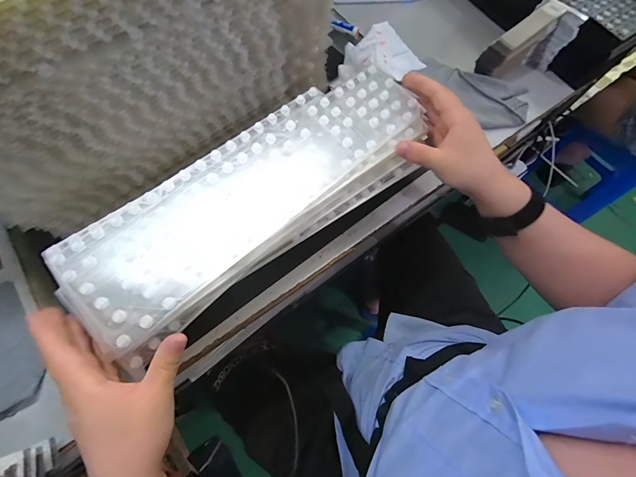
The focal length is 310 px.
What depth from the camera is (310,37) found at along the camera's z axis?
1.263 ft

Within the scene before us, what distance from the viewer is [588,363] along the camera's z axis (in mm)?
218

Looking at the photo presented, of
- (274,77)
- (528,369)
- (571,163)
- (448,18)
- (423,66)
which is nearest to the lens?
(528,369)

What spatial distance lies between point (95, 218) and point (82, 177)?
7.4 cm

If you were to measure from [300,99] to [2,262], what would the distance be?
406 millimetres

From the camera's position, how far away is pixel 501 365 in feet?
0.943

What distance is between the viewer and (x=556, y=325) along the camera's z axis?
0.291 m

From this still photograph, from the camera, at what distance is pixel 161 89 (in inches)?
11.39

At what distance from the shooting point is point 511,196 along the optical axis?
33.6 cm

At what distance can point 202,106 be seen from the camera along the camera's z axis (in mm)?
338

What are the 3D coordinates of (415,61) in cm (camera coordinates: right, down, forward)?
(16.6, -30.2, 52.3)

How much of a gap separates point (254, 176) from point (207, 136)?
0.115 meters

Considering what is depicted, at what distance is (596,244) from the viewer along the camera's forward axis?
13.75 inches

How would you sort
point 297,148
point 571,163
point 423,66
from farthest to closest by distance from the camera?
point 571,163 > point 423,66 > point 297,148

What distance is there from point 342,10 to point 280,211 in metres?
0.476

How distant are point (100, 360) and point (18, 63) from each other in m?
0.248

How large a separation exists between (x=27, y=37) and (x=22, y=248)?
0.914ft

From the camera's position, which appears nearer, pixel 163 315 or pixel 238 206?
pixel 163 315

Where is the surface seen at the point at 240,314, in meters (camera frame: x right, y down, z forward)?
(-0.088, 0.087, 0.352)

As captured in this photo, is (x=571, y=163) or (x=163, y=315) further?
(x=571, y=163)

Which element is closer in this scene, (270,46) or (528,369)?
(528,369)

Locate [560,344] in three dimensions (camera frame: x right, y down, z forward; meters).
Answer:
(0.204, 0.089, 0.258)

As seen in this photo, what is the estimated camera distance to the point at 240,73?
13.58 inches
